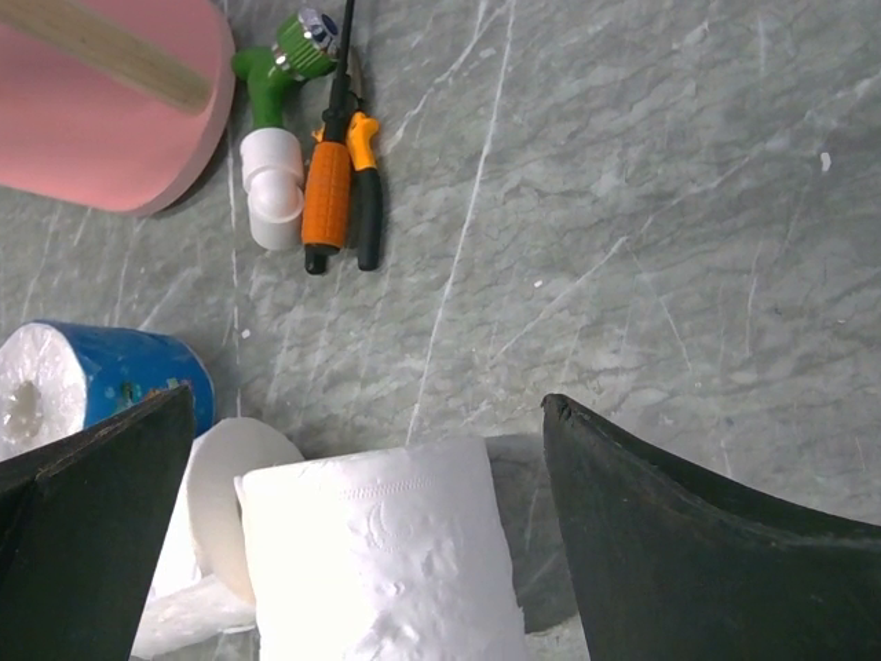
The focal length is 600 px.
If the white roll at (x=377, y=554) gets picked up only if it is not farther from the camera than the blue cartoon-eyed paper towel roll at (x=73, y=372), does the white roll at (x=377, y=554) get picked up? Answer: yes
Is 'go left' good advice for getting the gripper to the blue cartoon-eyed paper towel roll at (x=73, y=372), judging by the camera view? Answer: yes
If this photo were rotated 180 degrees, which would then sit nearer the bottom edge, the white roll at (x=377, y=554) or the blue cartoon-eyed paper towel roll at (x=73, y=372)? Answer: the blue cartoon-eyed paper towel roll
Would light from a torch held at the blue cartoon-eyed paper towel roll at (x=73, y=372) have to travel right or left across the picture to reach the white roll at (x=377, y=554)? Answer: right
Suppose one were moved onto the camera's line of sight to the other, both keeping their distances. Which of the white roll at (x=377, y=554) or the blue cartoon-eyed paper towel roll at (x=73, y=372) would be blocked? Answer: the blue cartoon-eyed paper towel roll
